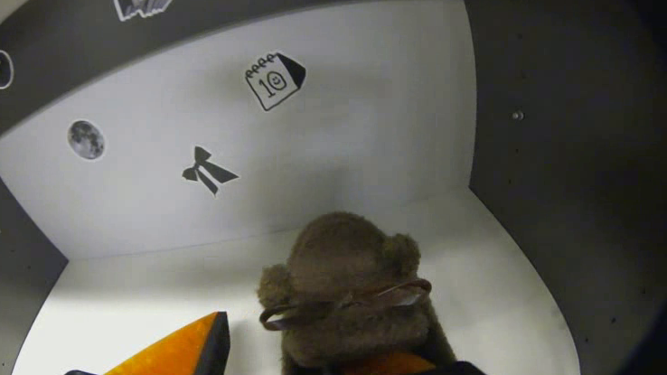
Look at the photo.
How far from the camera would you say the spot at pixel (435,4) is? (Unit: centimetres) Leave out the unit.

17.5

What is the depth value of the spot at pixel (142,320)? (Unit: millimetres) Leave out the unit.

187

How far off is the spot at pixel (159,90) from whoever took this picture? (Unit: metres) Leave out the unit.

0.175

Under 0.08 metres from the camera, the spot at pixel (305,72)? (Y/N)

N.

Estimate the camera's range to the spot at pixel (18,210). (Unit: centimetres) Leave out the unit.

18.5

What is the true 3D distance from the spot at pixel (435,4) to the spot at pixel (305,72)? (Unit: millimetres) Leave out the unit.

126

